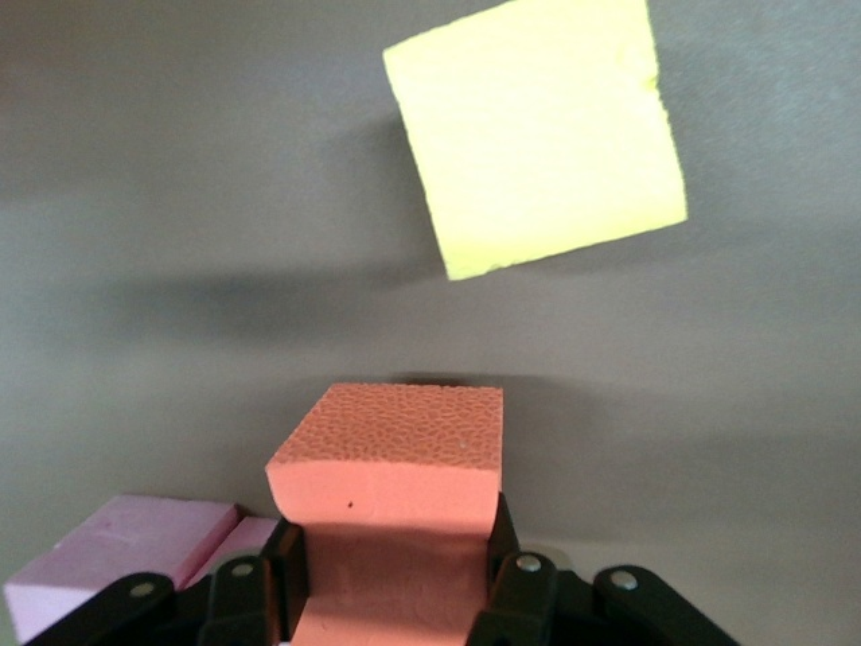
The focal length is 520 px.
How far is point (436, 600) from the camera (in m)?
0.134
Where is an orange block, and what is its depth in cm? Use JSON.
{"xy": [392, 473], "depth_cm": 12.6}
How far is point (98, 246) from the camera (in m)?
0.220
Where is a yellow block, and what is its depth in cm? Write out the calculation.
Pixel: (538, 135)
Endpoints: (415, 158), (660, 94)
Apparent span = √((660 − 415)² + (158 − 94)²) = 253 px
True span ≈ 5.8 cm
Distance from the camera = focal length × true span ÷ apparent span = 520 × 5.8 ÷ 253 = 11.9 cm
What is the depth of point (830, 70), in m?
0.160
